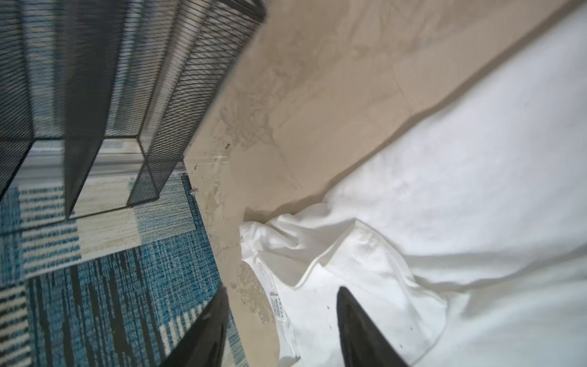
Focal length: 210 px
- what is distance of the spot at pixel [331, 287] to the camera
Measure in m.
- 0.235 metres, roughly.
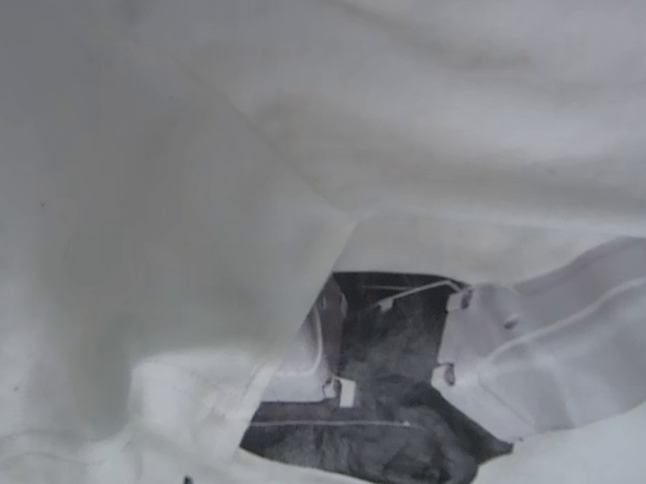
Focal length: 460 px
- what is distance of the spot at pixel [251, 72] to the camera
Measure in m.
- 0.119 metres, roughly.
